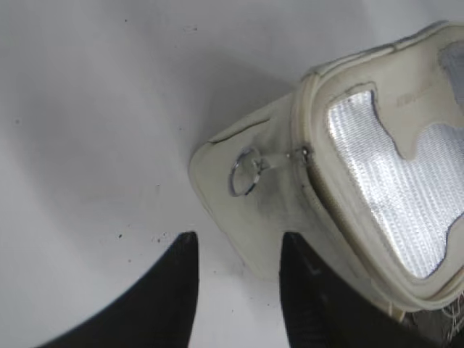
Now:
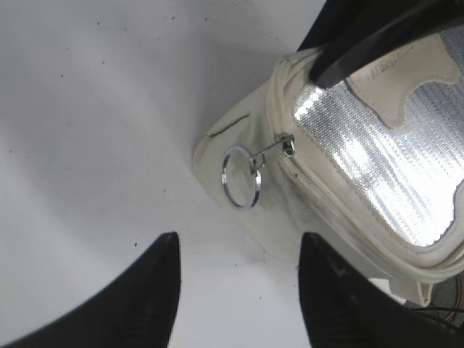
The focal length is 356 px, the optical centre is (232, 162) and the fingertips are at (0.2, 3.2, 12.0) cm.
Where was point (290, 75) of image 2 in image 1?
[321, 85]
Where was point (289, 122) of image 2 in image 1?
[314, 131]
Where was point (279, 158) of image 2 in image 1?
[293, 166]
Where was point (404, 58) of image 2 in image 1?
[424, 95]
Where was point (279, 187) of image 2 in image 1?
[282, 196]
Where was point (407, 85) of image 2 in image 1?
[422, 121]
